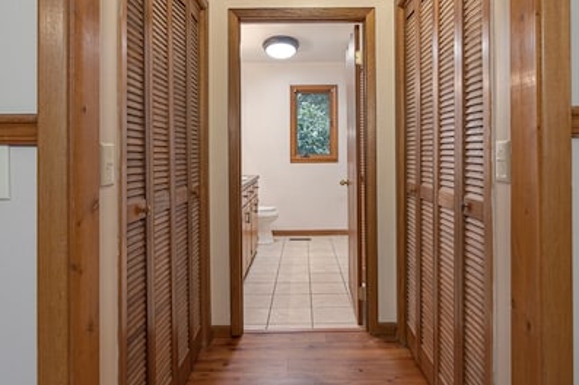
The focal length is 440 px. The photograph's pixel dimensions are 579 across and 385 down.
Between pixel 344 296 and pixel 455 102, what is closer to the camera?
pixel 455 102

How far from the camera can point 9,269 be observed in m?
1.00

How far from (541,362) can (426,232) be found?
4.18 ft

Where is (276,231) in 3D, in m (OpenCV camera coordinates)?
(-0.17, 0.50, 6.05)

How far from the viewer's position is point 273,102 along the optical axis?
19.6 feet

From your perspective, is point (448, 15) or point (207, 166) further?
point (207, 166)

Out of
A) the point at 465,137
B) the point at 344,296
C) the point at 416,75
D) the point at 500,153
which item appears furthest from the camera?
the point at 344,296

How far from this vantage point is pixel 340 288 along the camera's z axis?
377 centimetres

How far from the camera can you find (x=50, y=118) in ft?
3.12

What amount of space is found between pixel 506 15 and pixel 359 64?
1681 mm

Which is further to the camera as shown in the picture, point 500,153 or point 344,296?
point 344,296

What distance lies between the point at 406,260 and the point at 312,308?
0.93m

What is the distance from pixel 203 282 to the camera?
2694 millimetres

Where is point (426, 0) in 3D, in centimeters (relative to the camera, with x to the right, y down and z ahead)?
(69, -97, 211)

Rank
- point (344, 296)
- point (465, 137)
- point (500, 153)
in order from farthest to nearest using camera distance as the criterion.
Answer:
point (344, 296), point (465, 137), point (500, 153)

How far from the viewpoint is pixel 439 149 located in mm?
1949

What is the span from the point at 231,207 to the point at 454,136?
1.49 metres

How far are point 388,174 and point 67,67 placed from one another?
2.08m

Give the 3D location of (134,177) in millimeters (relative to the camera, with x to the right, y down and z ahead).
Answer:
(-559, -61, 1619)

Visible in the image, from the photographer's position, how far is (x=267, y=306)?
11.0 ft

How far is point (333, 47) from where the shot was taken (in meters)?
5.16

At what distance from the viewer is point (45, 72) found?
947 millimetres

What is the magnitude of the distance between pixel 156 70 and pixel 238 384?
157cm
